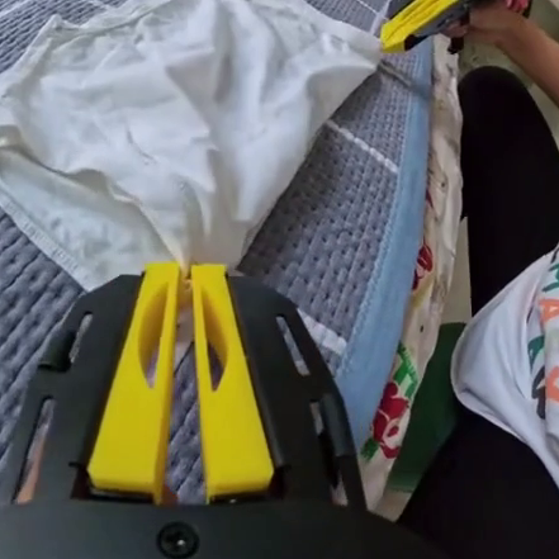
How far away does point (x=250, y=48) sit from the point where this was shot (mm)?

~254 mm

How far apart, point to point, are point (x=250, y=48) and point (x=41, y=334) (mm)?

~260 mm

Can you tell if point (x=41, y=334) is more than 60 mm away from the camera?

yes

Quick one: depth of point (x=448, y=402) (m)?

~0.436 m

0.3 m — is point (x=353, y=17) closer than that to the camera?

no

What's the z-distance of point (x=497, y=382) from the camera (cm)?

~34.6 cm

